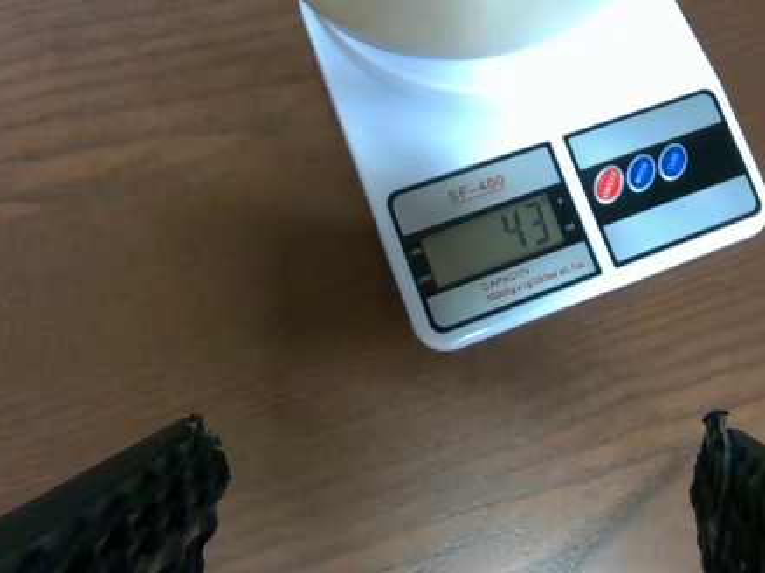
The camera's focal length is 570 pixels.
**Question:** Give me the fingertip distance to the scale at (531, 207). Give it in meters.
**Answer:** The scale at (531, 207) is located 0.137 m from the end effector's fingertips.

